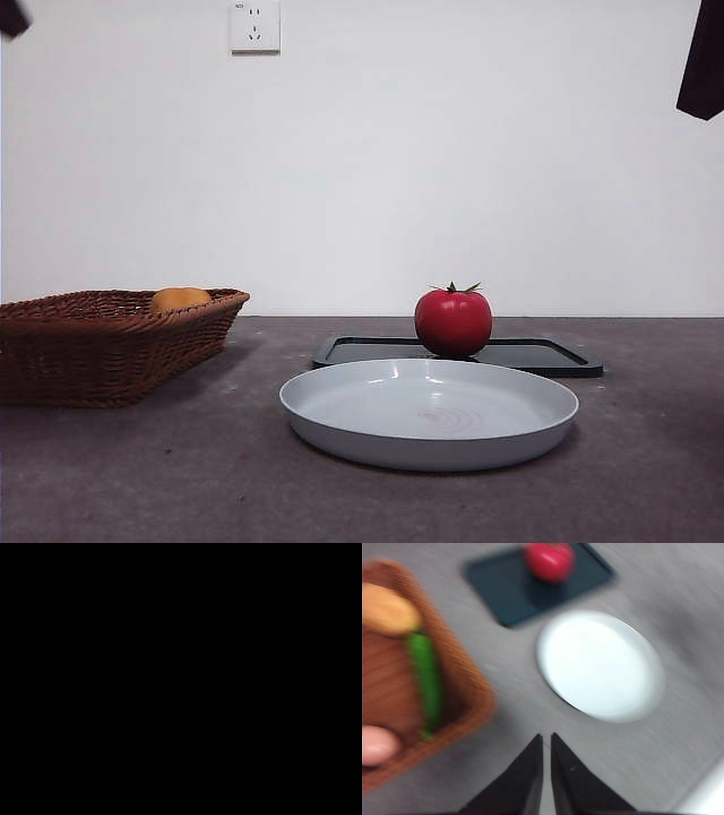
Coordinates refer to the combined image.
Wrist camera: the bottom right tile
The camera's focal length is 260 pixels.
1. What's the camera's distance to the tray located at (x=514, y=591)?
Around 47.2 cm.
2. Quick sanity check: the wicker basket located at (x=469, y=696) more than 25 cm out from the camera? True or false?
true
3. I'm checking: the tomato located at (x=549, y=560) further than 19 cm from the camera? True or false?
true
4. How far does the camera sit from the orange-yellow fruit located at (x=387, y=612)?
34.0 cm.
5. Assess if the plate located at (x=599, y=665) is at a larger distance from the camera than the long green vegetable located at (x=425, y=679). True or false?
true
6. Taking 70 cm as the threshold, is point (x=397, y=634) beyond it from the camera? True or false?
false
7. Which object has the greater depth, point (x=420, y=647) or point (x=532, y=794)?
Point (x=420, y=647) is the more distant one.
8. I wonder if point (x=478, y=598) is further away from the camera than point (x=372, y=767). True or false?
true
